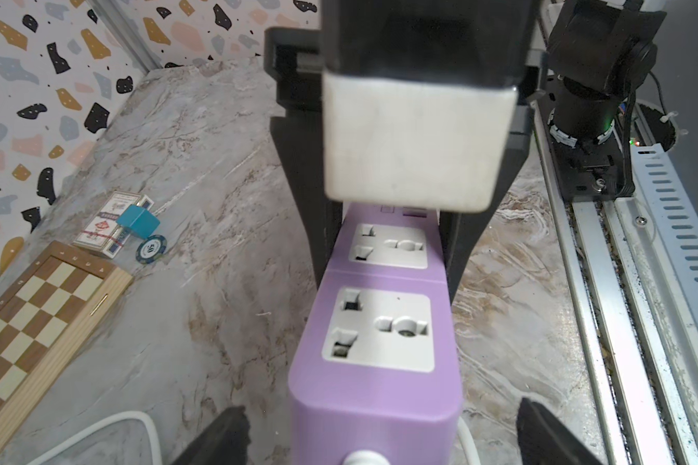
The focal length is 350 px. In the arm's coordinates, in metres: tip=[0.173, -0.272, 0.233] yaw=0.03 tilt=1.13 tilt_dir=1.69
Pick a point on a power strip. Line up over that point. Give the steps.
Power strip: at (372, 407)
Where the gripper would land: (384, 422)
Offset right in the picture ≈ 0.003 m
Offset up in the picture ≈ -0.002 m
Picture right, in the arm's axes = (cos(yaw), sin(yaw)) = (cos(0.03), sin(0.03)) = (1.000, 0.030)
Picture up, in the arm's axes = (-sin(yaw), cos(yaw)) = (-0.030, 1.000)
Move = offset right × picture right + offset up × picture up = 0.003 × (1.000, 0.030) + (-0.002) × (-0.030, 1.000) = (0.003, -0.002) m
Target = tip + move = (0.173, -0.272) + (0.003, -0.002) = (0.176, -0.274) m
Distance to move = √(0.003² + (-0.002)²) = 0.004 m
Lined up already (within 0.02 m)? 0.004 < 0.02, so yes
